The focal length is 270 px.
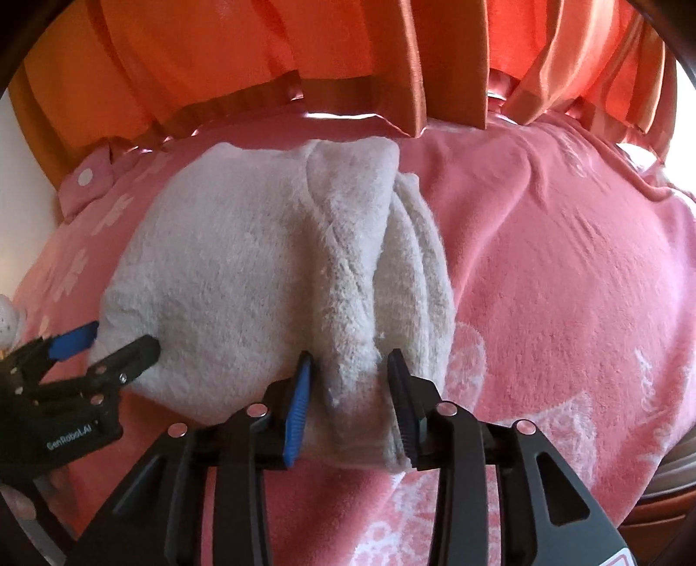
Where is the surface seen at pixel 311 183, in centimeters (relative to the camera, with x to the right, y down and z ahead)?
(-2.2, -6.8, 15.5)

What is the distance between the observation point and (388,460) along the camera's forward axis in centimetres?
9.3

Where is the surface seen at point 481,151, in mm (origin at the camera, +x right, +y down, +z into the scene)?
(174, -185, 283)

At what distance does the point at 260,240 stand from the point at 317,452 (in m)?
0.11

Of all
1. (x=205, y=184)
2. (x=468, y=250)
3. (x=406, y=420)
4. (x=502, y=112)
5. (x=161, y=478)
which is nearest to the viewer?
(x=161, y=478)

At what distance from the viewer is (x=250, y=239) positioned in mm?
143

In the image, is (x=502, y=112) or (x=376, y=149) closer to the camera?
(x=376, y=149)

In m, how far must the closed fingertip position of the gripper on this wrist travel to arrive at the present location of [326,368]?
0.02

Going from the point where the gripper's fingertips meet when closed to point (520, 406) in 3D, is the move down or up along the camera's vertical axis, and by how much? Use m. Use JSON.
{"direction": "down", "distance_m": 0.037}

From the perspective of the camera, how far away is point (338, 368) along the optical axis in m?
0.10

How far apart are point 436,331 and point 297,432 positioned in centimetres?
8.6

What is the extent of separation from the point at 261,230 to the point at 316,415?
0.10 metres

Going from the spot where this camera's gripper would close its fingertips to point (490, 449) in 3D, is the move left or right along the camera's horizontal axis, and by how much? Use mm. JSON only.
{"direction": "right", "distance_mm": 42}

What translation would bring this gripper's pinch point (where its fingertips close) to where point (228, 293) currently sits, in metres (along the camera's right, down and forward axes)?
(-0.063, -0.037, 0.001)

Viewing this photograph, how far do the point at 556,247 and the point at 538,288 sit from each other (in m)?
0.07

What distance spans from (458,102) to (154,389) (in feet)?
1.58

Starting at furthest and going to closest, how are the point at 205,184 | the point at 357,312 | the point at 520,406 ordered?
the point at 205,184 > the point at 520,406 > the point at 357,312

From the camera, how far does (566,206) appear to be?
238 millimetres

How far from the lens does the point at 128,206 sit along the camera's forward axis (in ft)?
1.17

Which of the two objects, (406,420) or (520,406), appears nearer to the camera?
(406,420)

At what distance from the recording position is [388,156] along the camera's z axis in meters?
0.17

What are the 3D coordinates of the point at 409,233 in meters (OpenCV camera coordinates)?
(0.036, -0.035, 0.150)

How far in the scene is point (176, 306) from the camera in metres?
0.13

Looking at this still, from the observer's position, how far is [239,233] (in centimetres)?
14.4

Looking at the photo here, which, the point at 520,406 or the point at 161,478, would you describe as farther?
the point at 520,406

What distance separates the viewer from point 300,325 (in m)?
0.12

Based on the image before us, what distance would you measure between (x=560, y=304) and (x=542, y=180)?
0.612 ft
